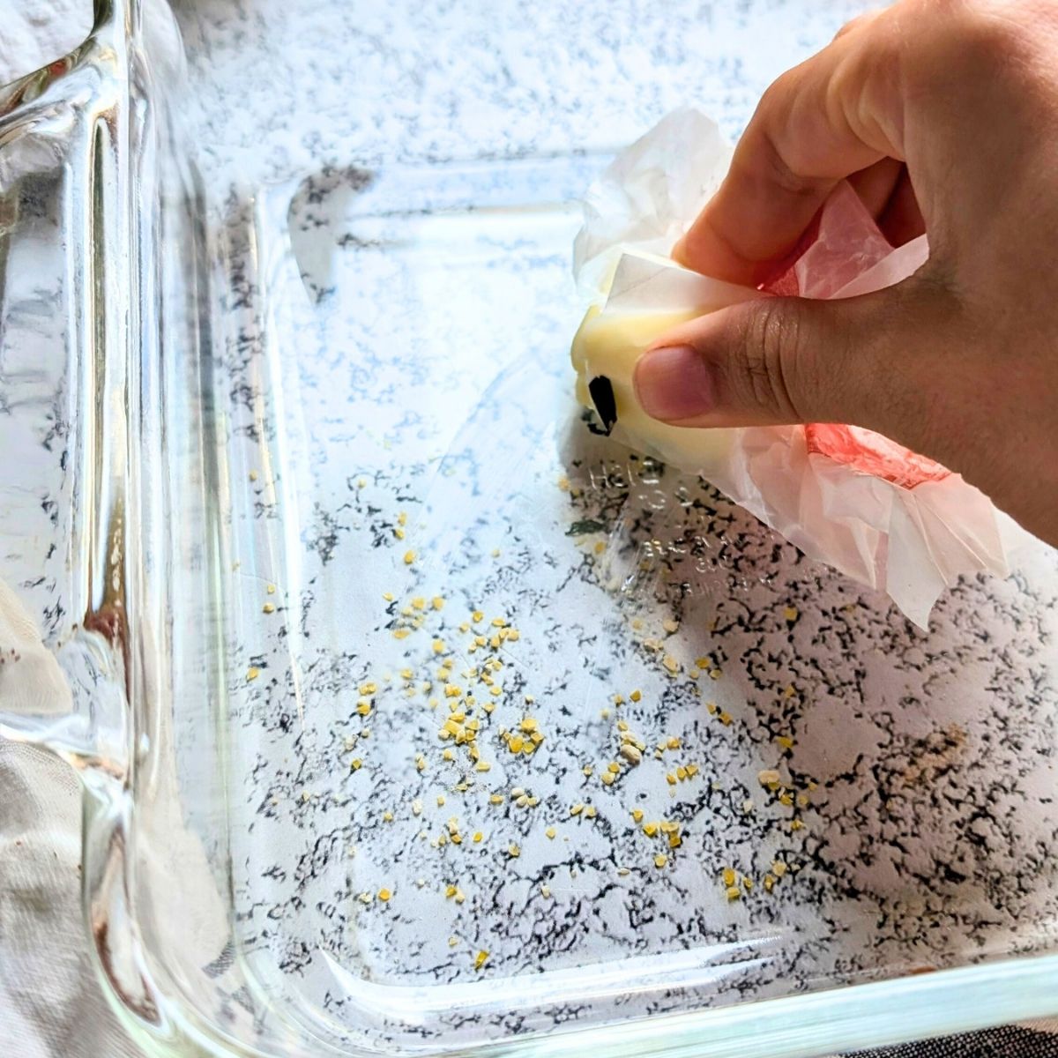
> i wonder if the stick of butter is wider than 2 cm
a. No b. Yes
b. Yes
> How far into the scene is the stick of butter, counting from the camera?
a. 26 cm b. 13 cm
a. 26 cm
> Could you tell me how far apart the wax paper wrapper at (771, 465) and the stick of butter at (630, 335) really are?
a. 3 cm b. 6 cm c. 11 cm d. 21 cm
a. 3 cm
